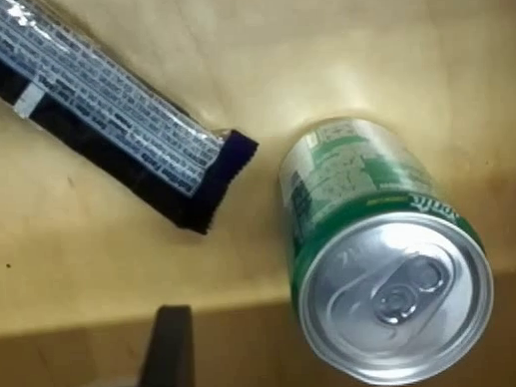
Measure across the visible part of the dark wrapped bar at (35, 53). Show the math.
True size ≈ 3.5 cm
Opposite edges: (3, 100), (60, 19)
Size in the image = sqrt((60 - 3)^2 + (100 - 19)^2) = 99 px
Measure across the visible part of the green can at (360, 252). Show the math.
True size ≈ 5.2 cm
Opposite edges: (290, 260), (480, 241)
Size in the image = sqrt((480 - 290)^2 + (260 - 241)^2) = 191 px
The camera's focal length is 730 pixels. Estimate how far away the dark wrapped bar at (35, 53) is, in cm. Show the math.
Distance = focal length * true size / size in the image = 730 * 3.5 / 99 = 25.8 cm
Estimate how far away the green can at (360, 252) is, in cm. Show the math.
Distance = focal length * true size / size in the image = 730 * 5.2 / 191 = 19.9 cm
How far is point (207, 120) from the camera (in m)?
0.28
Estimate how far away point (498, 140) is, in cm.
29.2
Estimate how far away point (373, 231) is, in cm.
19.8
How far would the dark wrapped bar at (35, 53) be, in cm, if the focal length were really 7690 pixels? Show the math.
Distance = focal length * true size / size in the image = 7690 * 3.5 / 99 = 271.9 cm
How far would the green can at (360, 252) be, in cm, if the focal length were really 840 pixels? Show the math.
Distance = focal length * true size / size in the image = 840 * 5.2 / 191 = 22.9 cm
